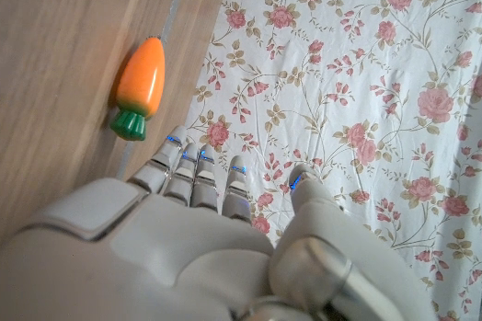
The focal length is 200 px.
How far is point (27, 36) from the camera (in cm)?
10.1
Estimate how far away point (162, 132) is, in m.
0.354
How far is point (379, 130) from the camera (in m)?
0.531
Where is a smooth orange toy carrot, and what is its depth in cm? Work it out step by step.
Pixel: (139, 90)
Edge pixels: (124, 138), (157, 38)
Span in pixels = sqrt((157 - 124)^2 + (138 - 38)^2) = 105 px
Actual span ≈ 9.3 cm
Distance from the camera = focal length * actual span / span in pixels = 200 * 9.3 / 105 = 17.7 cm
